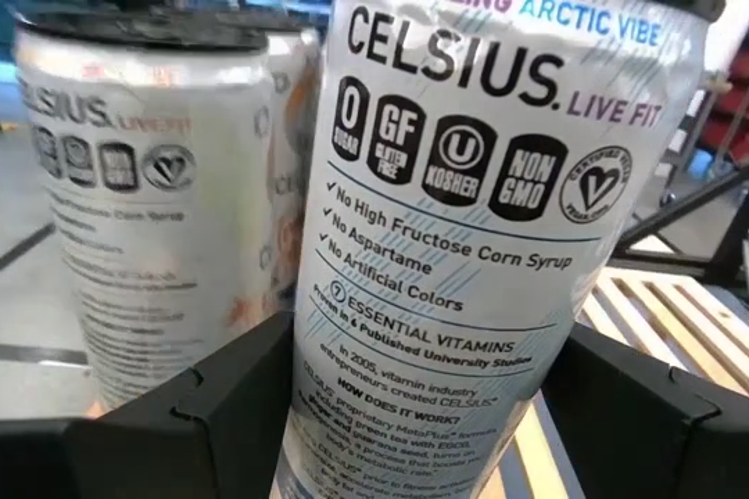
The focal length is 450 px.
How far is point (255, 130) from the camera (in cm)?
11.1
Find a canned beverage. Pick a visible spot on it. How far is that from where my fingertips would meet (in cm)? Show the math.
Where the fingertips would meet: pixel (416, 331), depth ≈ 11.0 cm
Canned beverage: pixel (146, 88), depth ≈ 9.2 cm
Forward = object depth - fingertip depth = 9.2 - 11.0 = -1.8 cm
Right of the fingertips ≈ -5.7 cm
Down from the fingertips ≈ -5.3 cm
Total distance = √(forward² + right² + down²) = √((-1.8)² + (-5.7)² + (-5.3)²) = 8.0 cm
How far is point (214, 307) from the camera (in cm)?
12.3
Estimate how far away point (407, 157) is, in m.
0.06
